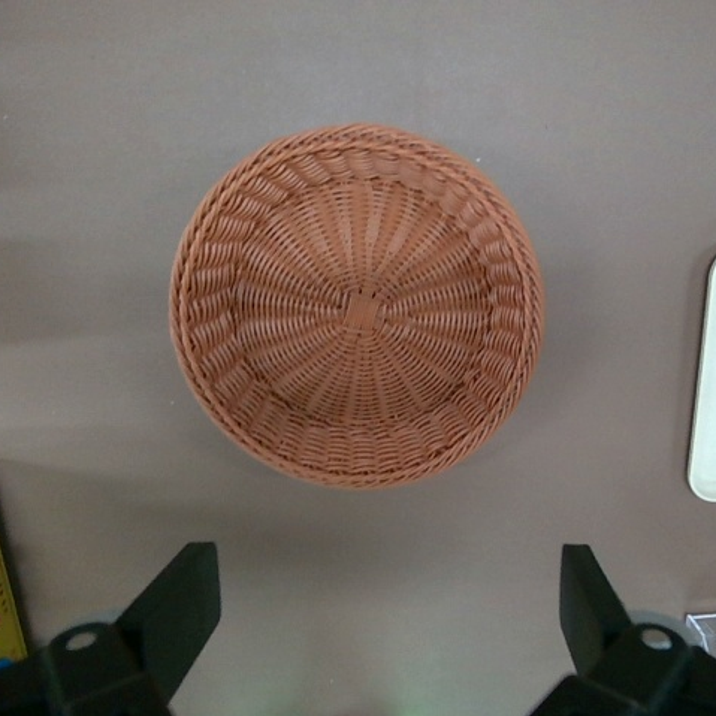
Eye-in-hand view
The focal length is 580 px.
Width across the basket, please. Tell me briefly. Around 28.9 centimeters, I'd say.
